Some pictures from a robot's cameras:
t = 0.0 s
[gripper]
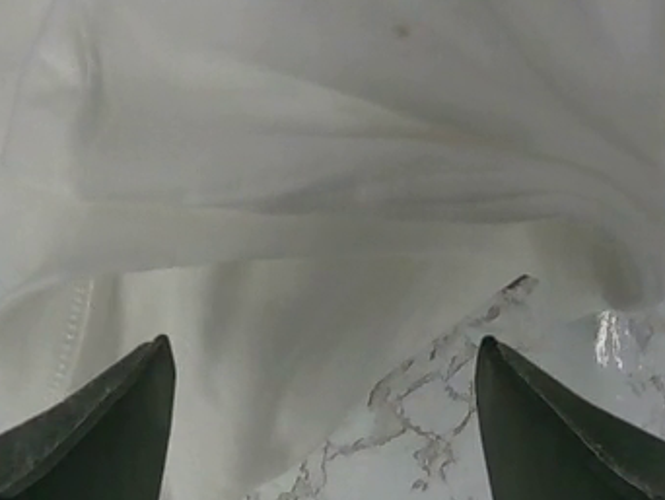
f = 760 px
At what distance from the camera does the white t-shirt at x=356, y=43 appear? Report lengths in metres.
0.130 meters
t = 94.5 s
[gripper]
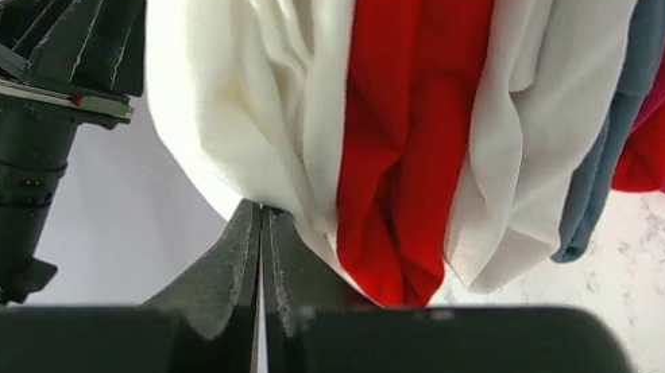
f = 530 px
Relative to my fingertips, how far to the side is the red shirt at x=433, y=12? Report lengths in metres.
0.039 meters to the right
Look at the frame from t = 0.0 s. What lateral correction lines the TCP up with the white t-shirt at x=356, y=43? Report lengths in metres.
0.006 meters to the right
